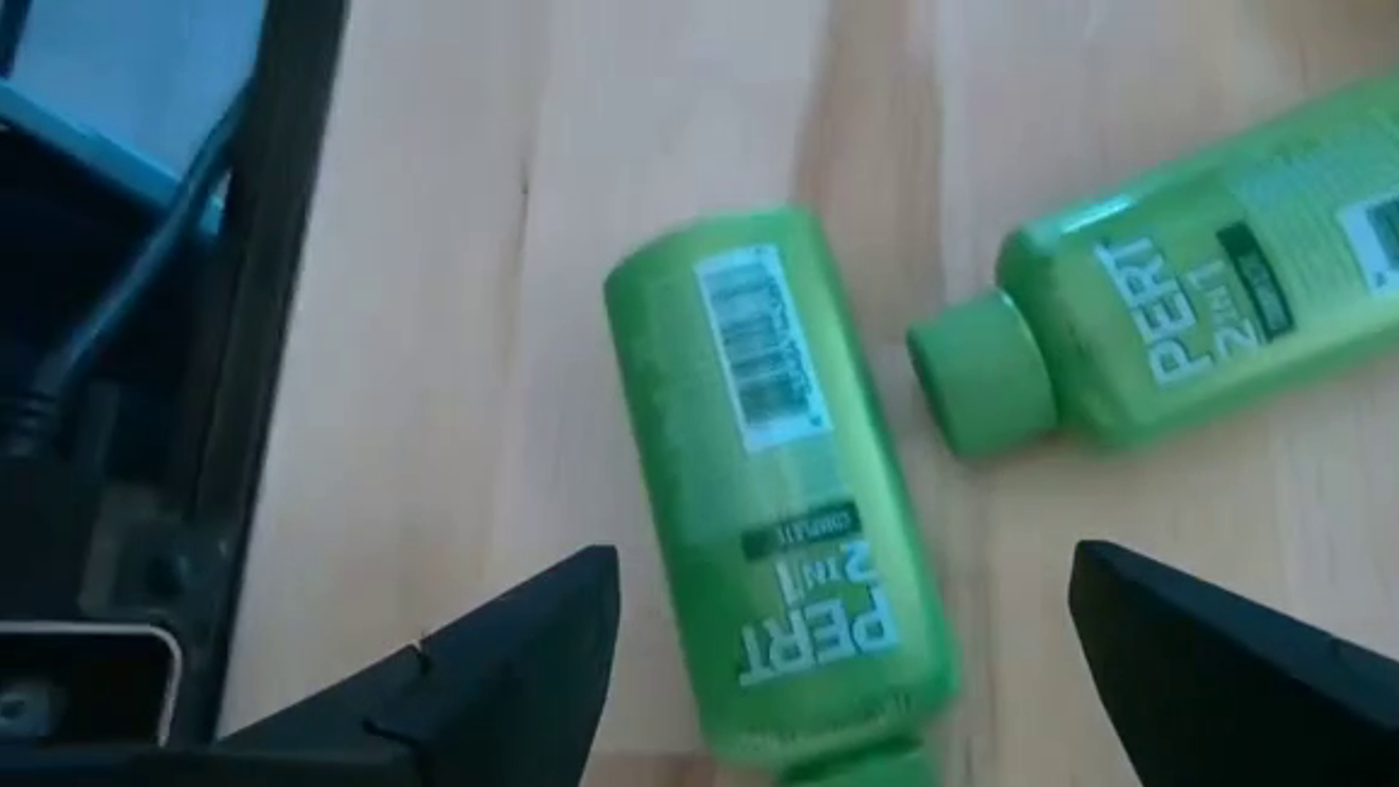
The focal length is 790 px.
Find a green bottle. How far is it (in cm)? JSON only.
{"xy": [1332, 238], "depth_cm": 10.4}
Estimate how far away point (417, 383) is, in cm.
15.1
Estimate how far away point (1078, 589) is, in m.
0.105
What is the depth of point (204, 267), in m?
0.162
